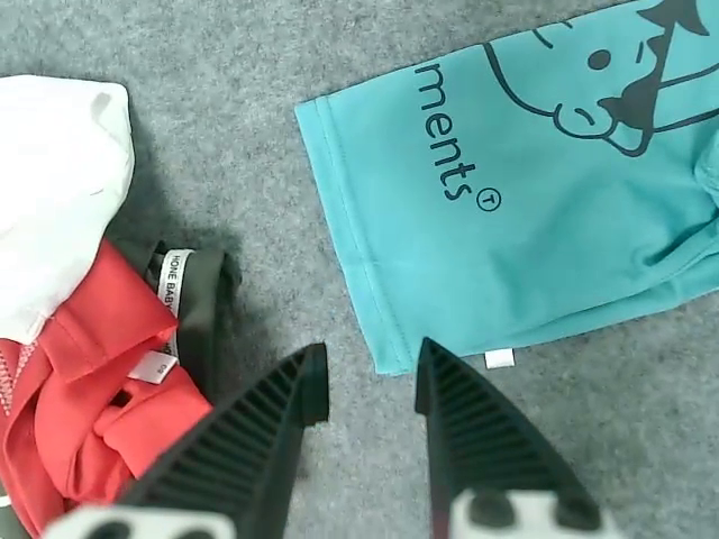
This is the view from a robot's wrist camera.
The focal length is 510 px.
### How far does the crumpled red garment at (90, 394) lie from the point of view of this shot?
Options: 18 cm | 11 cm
18 cm

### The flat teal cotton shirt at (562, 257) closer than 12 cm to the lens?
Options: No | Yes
No

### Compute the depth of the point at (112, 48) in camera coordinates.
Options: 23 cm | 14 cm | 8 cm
23 cm

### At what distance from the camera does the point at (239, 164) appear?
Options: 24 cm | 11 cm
24 cm

